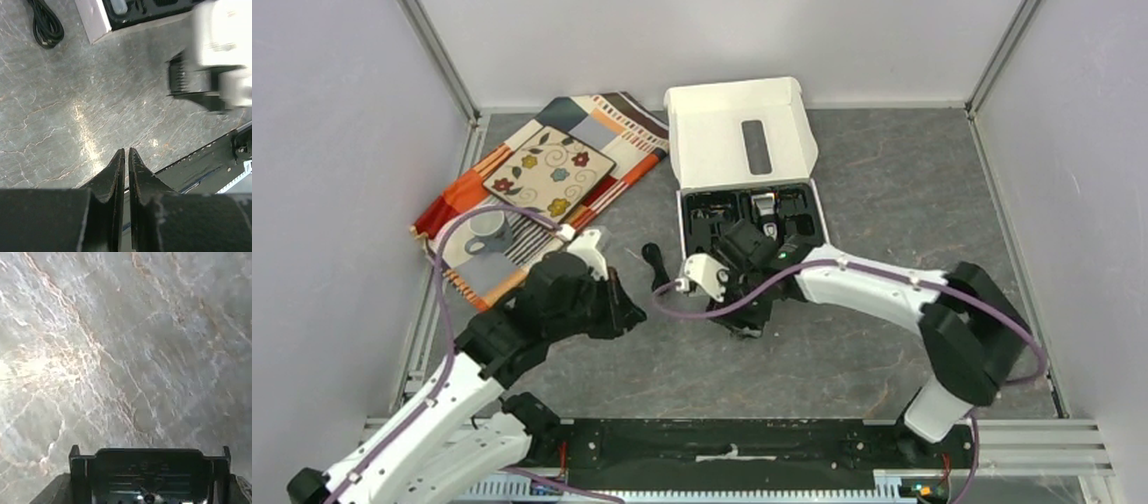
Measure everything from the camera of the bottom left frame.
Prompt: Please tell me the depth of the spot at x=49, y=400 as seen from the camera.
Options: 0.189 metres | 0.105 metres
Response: 0.189 metres

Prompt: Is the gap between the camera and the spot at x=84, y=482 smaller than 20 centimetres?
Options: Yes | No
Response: Yes

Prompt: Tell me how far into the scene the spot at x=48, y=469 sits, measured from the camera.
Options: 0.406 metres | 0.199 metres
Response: 0.199 metres

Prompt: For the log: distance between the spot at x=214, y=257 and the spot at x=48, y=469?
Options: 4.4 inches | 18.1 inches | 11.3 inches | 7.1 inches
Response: 4.4 inches

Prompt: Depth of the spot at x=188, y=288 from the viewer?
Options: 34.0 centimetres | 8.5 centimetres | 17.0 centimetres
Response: 17.0 centimetres

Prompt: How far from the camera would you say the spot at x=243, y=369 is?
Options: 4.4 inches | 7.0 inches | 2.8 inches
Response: 7.0 inches

